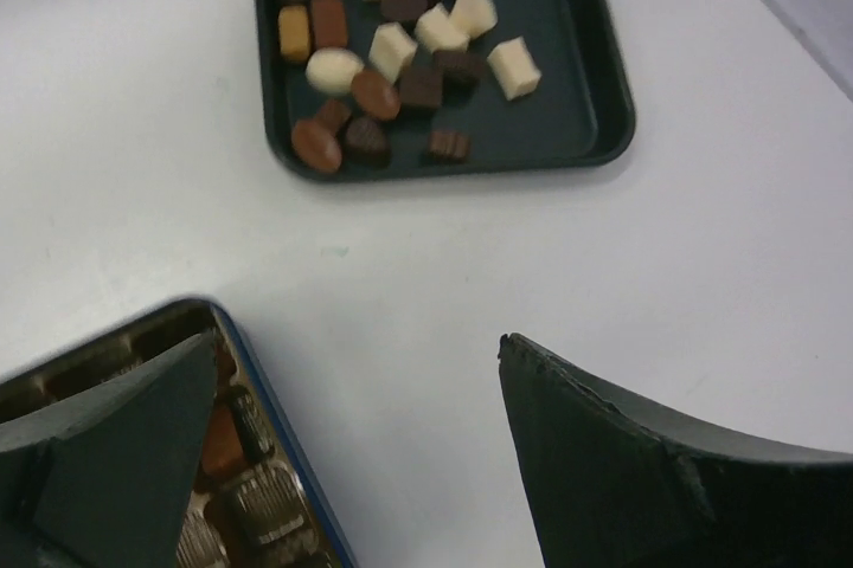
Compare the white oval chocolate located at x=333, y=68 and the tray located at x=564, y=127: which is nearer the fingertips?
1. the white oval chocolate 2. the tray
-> 1.
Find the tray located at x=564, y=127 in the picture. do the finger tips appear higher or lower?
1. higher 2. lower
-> 2.
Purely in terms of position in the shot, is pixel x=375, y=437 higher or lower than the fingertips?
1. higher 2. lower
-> 2.
